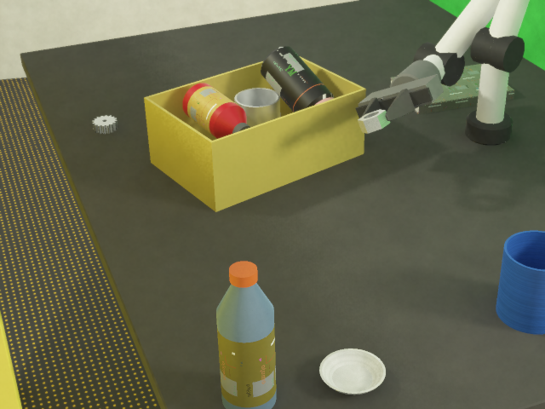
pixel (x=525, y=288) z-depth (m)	1.11
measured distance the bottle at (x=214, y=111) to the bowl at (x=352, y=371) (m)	0.52
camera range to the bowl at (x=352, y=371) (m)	1.09
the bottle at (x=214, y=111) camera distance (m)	1.43
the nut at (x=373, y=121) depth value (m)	1.33
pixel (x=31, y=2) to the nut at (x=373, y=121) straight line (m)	2.99
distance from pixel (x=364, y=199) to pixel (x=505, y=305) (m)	0.34
